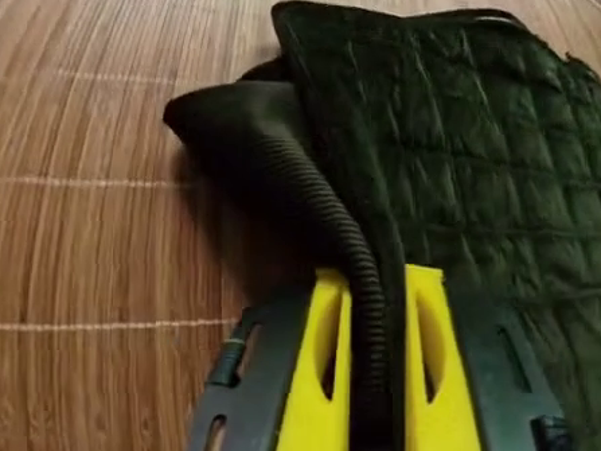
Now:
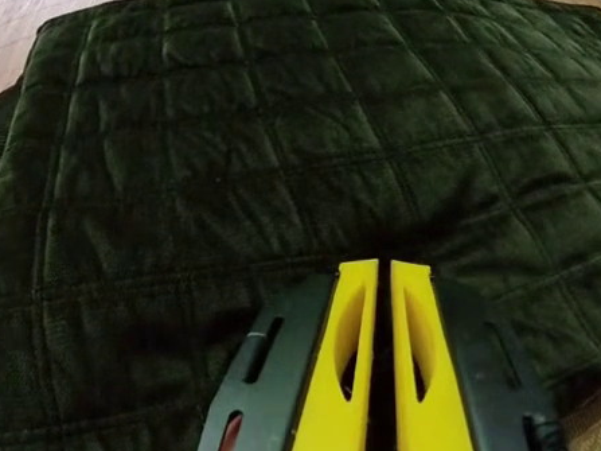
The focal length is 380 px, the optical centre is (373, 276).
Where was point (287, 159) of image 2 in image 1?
[539, 224]
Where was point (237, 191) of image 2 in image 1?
[519, 241]
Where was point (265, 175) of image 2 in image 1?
[531, 234]
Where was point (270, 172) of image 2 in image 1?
[533, 232]
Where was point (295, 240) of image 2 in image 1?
[549, 289]
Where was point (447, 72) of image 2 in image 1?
[600, 176]
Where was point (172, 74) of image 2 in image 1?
[455, 103]
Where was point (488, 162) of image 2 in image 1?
out of view
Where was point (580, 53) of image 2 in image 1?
out of view
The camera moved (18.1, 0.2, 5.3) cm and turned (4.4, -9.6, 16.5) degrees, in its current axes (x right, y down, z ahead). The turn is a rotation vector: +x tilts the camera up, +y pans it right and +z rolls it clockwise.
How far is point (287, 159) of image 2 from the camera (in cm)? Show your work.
Match in image 1: (539, 224)
Lens distortion: too large to triangulate
Depth ≈ 17.2 cm
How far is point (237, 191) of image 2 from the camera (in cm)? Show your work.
Match in image 1: (519, 241)
Lens distortion: too large to triangulate
Depth ≈ 15.9 cm
